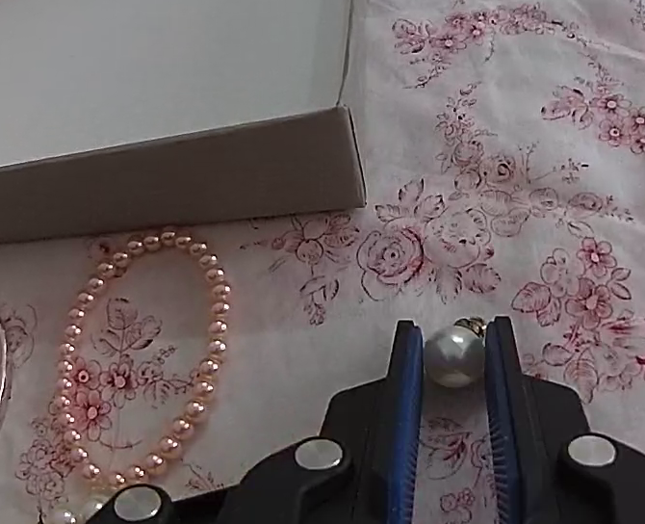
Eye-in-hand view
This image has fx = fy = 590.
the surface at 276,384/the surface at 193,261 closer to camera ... the surface at 276,384
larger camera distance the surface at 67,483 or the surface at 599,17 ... the surface at 599,17
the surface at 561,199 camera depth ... 15 cm
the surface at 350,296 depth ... 15 cm
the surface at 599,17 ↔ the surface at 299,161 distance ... 13 cm
